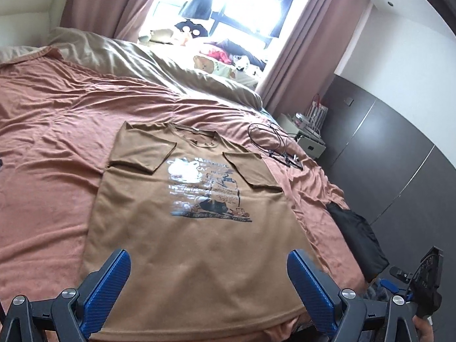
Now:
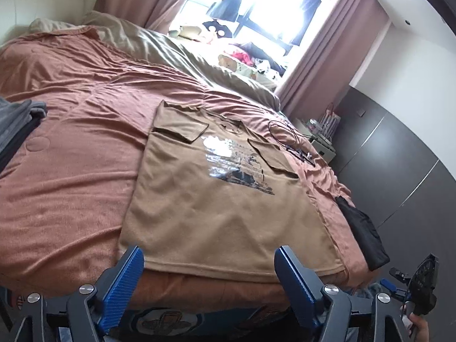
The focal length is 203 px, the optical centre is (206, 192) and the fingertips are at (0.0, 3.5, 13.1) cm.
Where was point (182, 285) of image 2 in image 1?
out of view
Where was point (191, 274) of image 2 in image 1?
[148, 341]
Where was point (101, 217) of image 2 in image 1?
[55, 285]
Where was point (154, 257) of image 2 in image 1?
[108, 327]
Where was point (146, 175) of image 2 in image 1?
[97, 229]
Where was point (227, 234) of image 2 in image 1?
[190, 289]
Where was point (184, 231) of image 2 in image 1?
[140, 293]
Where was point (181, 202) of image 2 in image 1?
[137, 257]
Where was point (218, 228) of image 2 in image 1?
[179, 282]
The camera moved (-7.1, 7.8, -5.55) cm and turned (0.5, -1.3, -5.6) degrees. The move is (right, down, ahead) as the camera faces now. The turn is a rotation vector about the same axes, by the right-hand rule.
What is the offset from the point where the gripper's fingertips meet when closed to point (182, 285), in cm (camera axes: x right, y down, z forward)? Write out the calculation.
In image 1: out of view, so can't triangulate
Depth by eye: about 25.7 cm
Right of the camera: about -3.3 cm
Down from the camera: about 12.7 cm
From the fingertips = (right, down, depth) - fingertips = (-3.3, 12.7, 25.7) - (0.0, 3.5, 13.1) = (-3.3, 9.2, 12.6) cm
Between the fingers? no
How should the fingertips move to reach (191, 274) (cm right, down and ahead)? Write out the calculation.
In image 1: (148, 341)
Lens distortion: too large to triangulate
Depth by eye: about 26.4 cm
Right of the camera: about -2.0 cm
Down from the camera: about 11.3 cm
From the fingertips = (right, down, depth) - fingertips = (-2.0, 11.3, 26.4) - (0.0, 3.5, 13.1) = (-2.0, 7.8, 13.3) cm
Between the fingers? no
